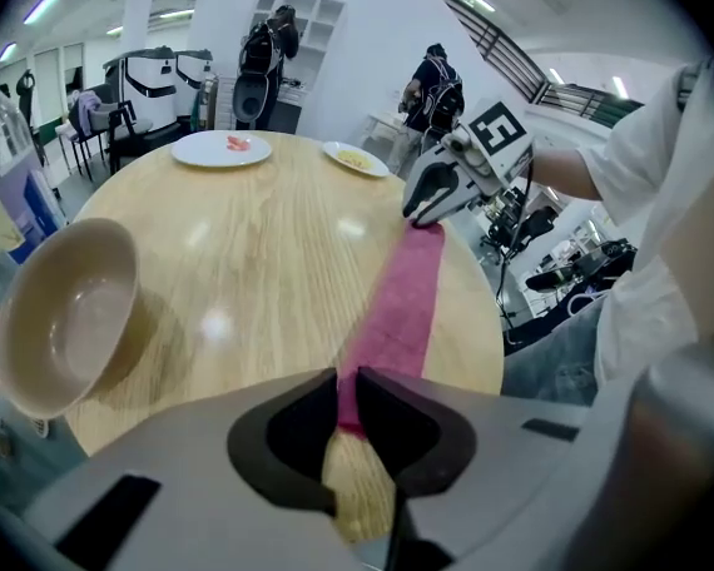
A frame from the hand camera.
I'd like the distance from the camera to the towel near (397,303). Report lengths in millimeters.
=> Approx. 175 millimetres
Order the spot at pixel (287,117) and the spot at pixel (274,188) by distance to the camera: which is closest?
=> The spot at pixel (274,188)
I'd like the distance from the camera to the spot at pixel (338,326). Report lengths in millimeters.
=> Approx. 147 millimetres
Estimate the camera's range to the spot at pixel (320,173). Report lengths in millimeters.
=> Approx. 275 millimetres
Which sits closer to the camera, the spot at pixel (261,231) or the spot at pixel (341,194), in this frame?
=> The spot at pixel (261,231)
